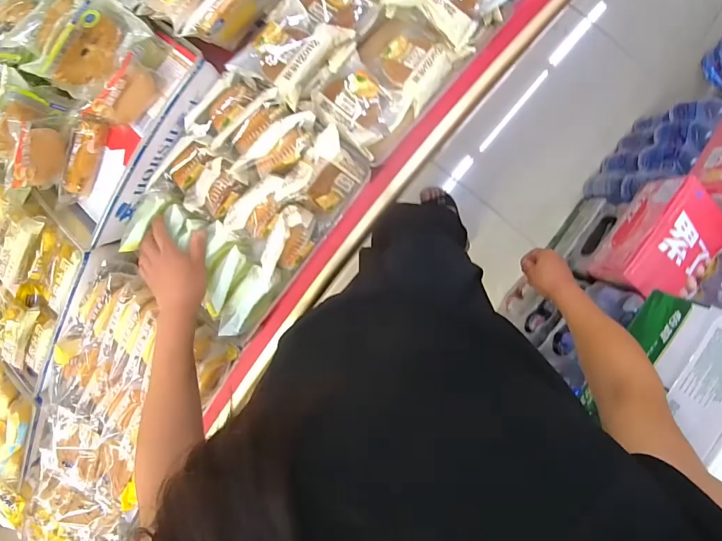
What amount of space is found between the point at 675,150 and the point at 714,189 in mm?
262

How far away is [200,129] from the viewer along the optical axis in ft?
1.732

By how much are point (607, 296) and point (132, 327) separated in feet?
2.746

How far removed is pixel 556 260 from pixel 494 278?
75.7cm

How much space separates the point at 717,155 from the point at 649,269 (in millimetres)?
358

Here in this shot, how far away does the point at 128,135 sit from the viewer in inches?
20.77

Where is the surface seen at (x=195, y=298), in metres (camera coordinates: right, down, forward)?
(-0.199, 0.030, 0.487)

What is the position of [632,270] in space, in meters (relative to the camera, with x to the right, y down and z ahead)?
(0.502, -0.009, 0.683)

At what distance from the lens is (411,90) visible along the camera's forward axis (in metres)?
0.510

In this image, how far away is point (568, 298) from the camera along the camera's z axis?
488mm

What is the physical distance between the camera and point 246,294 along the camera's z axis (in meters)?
0.534

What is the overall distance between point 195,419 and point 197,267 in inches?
7.29

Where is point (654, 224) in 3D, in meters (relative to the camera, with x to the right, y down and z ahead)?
(0.562, -0.102, 0.684)

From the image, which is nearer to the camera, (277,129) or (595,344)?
(595,344)

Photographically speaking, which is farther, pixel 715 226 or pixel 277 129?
pixel 715 226

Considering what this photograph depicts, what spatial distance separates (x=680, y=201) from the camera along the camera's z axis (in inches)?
25.94

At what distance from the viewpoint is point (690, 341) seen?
45.0 cm

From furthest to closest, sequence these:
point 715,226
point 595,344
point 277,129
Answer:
1. point 715,226
2. point 277,129
3. point 595,344

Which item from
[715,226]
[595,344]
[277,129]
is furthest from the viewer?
[715,226]

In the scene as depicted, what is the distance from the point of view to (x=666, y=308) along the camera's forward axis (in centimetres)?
55.1

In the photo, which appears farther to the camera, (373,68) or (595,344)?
(373,68)

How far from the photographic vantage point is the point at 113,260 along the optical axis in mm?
564

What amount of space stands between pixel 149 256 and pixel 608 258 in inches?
32.49
